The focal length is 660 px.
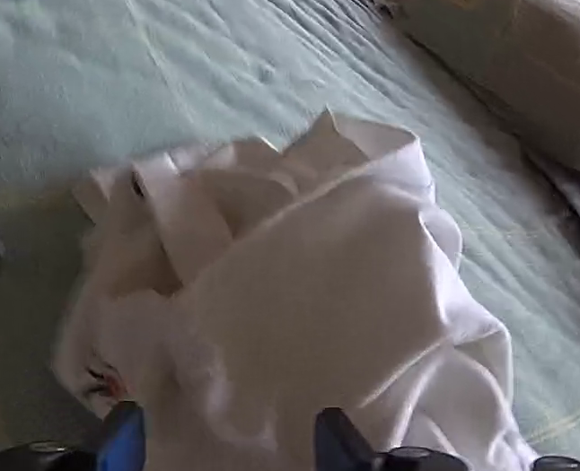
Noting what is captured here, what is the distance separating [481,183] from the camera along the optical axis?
0.583m

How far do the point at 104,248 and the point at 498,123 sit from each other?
2.077ft

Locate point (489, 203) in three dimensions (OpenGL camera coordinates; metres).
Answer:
(0.172, 0.029, -0.558)

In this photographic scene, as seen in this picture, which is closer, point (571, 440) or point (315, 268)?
point (315, 268)

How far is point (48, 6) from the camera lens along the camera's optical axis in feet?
1.241

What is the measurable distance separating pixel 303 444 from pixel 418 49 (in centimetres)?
70.2

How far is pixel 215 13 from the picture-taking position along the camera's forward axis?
0.506 metres

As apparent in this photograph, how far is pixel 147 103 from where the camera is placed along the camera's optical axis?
362 millimetres

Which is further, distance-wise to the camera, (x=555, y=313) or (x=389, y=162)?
(x=555, y=313)

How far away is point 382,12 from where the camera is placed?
82.1cm

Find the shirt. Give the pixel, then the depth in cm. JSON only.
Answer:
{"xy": [299, 296], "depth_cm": 18.3}

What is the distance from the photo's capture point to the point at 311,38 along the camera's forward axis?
1.957ft

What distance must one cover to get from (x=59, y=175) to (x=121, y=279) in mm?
96

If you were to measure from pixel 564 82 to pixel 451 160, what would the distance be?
28.0 centimetres

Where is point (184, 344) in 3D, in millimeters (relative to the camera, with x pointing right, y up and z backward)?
(-27, -28, -171)

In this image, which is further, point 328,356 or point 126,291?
point 126,291

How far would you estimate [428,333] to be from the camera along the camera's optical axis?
0.176 meters

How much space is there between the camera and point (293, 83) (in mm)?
490
